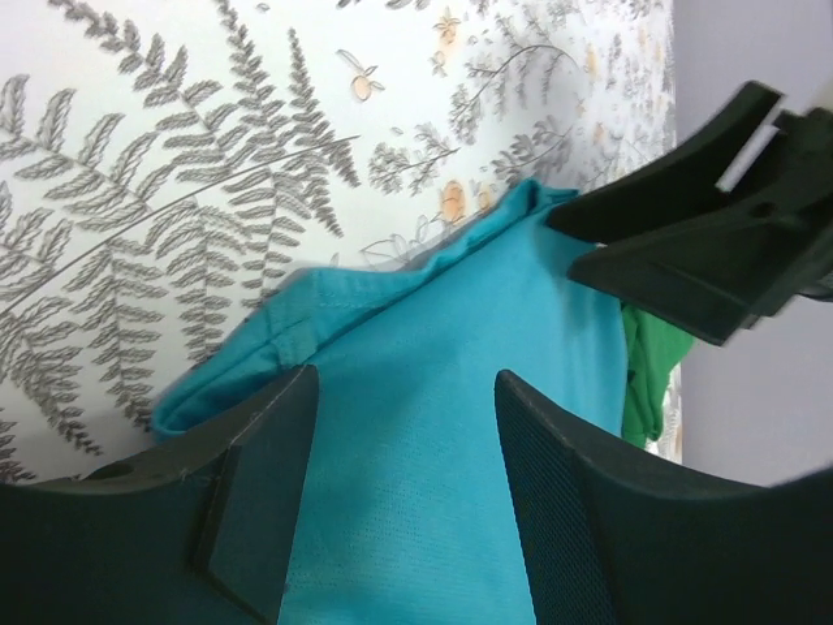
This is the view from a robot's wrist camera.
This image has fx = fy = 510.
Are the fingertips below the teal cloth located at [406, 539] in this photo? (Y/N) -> N
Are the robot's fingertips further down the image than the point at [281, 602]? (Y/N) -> N
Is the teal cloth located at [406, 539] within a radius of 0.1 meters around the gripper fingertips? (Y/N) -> Y
